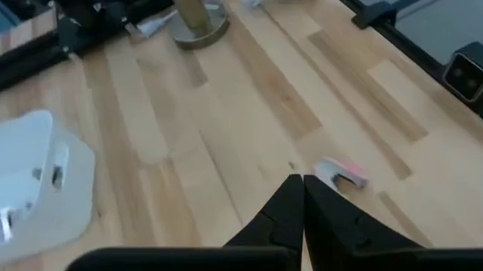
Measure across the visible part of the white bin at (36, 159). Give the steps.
Physical size ~ 15.9 cm
Opposite edges: (37, 111), (37, 253)
Size in the image = 253 - 111 = 142 px
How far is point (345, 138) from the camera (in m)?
0.336
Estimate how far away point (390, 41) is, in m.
0.394
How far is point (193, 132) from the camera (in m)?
0.381
